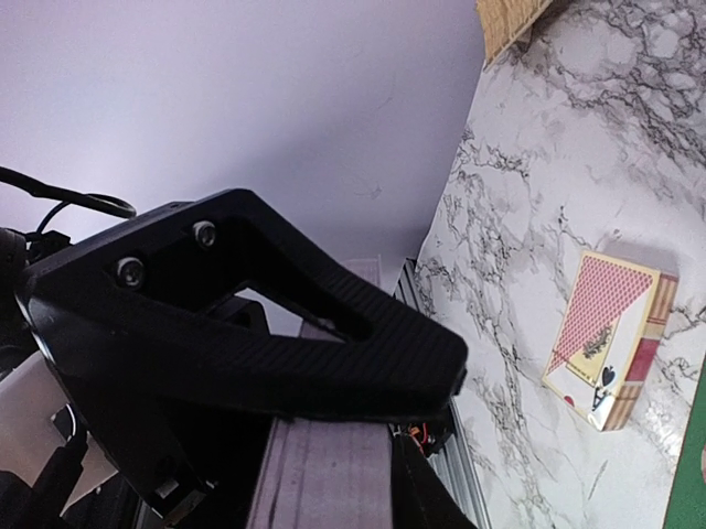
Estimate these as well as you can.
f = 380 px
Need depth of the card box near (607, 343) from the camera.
6.7 inches.
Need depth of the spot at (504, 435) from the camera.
10.6 inches.
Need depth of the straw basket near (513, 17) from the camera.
12.3 inches.
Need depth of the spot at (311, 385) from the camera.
2.0 inches.
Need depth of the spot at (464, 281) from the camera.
15.8 inches.
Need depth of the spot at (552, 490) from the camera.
7.8 inches.
